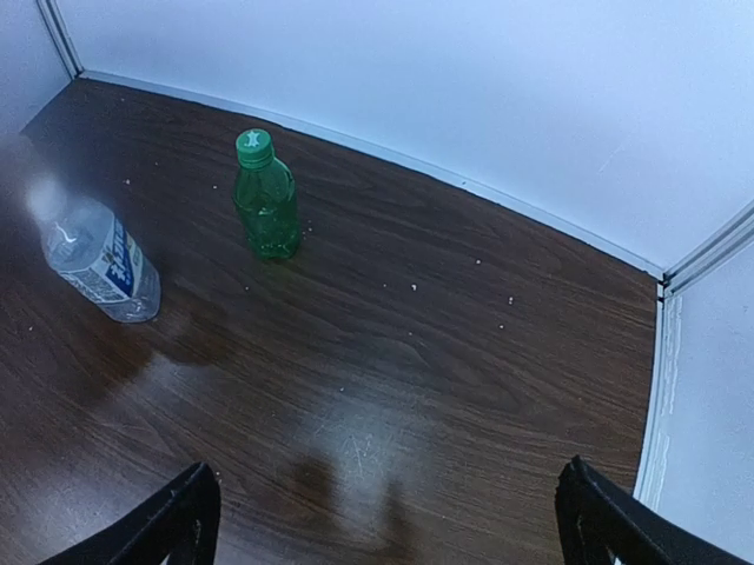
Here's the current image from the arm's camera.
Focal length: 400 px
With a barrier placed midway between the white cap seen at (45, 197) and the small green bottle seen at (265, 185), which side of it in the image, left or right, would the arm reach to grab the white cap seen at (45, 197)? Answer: left
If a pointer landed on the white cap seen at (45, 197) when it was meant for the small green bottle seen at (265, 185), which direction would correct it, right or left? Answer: right
